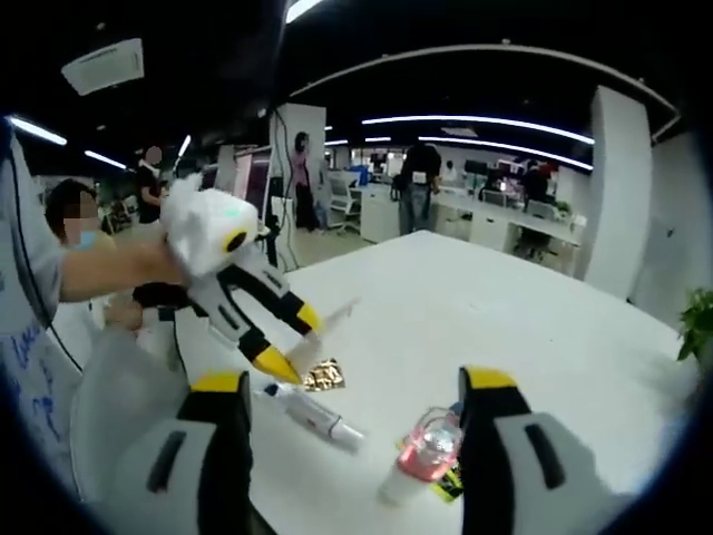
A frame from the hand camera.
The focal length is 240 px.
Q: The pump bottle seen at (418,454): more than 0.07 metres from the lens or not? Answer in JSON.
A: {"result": true}
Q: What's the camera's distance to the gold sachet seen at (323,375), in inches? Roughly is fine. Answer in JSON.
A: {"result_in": 14}
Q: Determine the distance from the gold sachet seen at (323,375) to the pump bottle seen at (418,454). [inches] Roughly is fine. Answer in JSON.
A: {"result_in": 10}
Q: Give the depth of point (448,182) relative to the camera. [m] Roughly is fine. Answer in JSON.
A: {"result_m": 4.83}
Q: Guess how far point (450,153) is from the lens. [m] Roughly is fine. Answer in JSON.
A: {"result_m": 4.78}
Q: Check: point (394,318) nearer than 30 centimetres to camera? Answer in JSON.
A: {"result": false}
